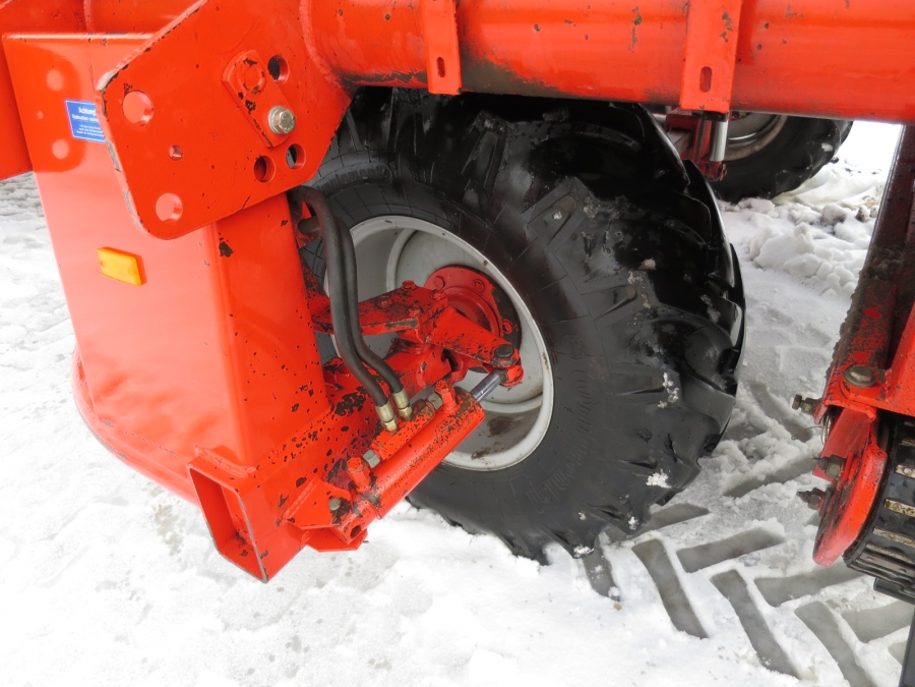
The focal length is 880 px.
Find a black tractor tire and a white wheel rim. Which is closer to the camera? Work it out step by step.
Black tractor tire: at (577, 284), depth ≈ 151.1 cm
White wheel rim: at (504, 406), depth ≈ 207.4 cm
Depths: 151.1 < 207.4
Closer to the camera: black tractor tire
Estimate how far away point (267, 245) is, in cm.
137.4
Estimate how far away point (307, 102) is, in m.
1.29
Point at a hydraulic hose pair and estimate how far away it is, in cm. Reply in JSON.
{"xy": [350, 312], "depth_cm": 144.3}
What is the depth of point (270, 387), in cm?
145.2
